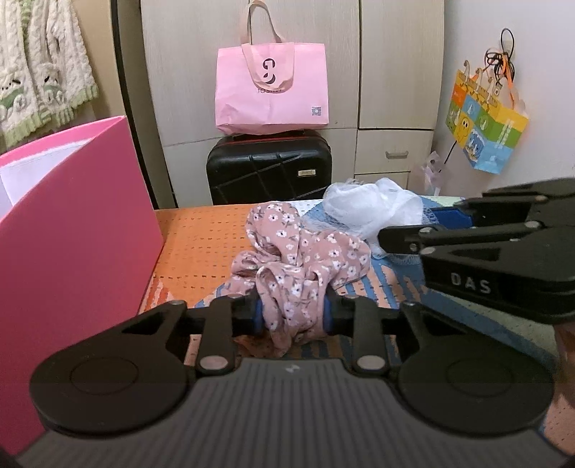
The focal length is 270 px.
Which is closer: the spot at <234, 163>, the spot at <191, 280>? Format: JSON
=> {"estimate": "spot at <191, 280>"}
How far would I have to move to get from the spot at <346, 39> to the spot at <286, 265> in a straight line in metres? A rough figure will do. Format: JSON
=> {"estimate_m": 0.86}
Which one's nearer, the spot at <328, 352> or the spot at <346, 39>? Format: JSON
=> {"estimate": "spot at <328, 352>"}
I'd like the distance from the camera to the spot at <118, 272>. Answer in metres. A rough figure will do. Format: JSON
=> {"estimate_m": 0.14}
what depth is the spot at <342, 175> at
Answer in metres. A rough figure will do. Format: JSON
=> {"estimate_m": 1.02}
